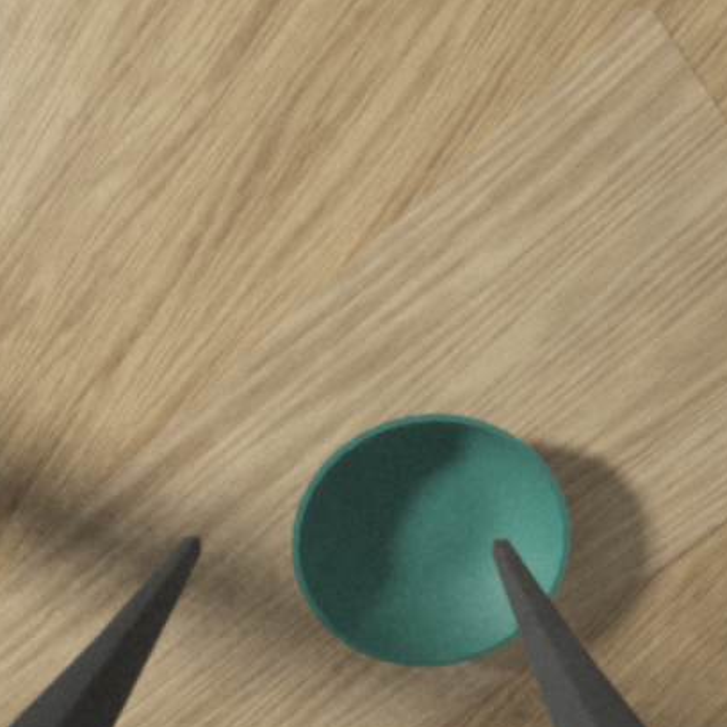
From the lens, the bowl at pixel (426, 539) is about 9.6 inches away.
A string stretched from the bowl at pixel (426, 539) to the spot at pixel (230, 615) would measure 4.0 inches.
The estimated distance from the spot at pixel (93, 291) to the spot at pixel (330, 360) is 4.0 inches.
